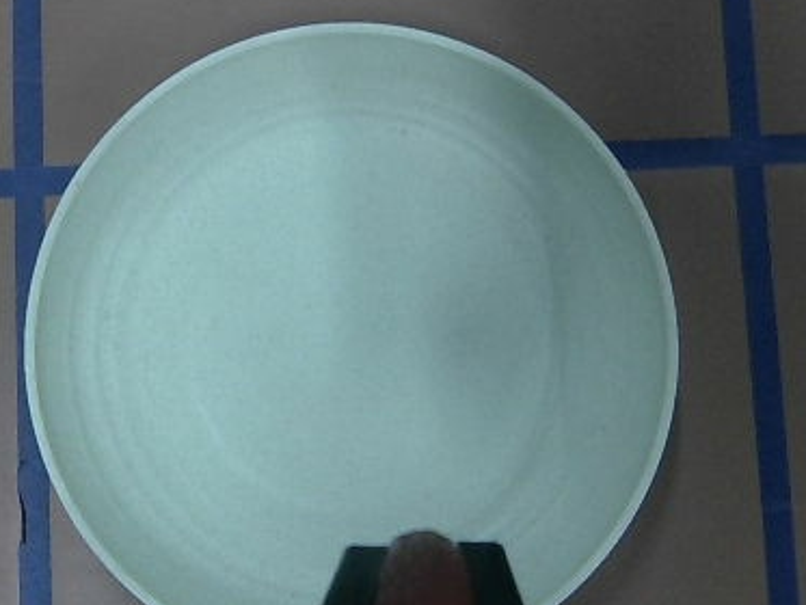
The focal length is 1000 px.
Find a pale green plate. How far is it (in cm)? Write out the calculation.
Position in the image: (355, 303)
Opposite edges: (26, 364), (671, 294)
Span in the image = sqrt((671 - 26)^2 + (364 - 294)^2) = 649 px
Actual span ≈ 19.9 cm
Depth = focal length * actual span / span in the image = 1000 * 19.9 / 649 = 30.7 cm
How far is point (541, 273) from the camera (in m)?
0.33
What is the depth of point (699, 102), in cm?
33.7
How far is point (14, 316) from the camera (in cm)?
33.3
